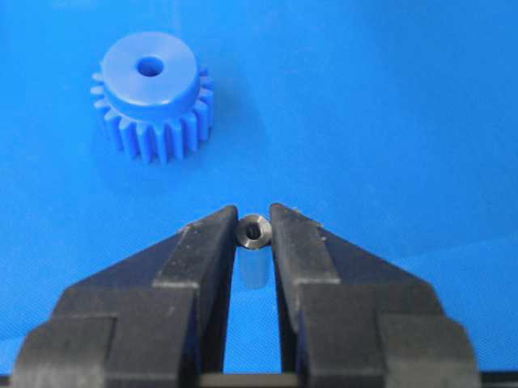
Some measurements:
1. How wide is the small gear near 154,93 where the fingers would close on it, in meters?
around 0.064 meters
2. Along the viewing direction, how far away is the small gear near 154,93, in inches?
around 10.6 inches
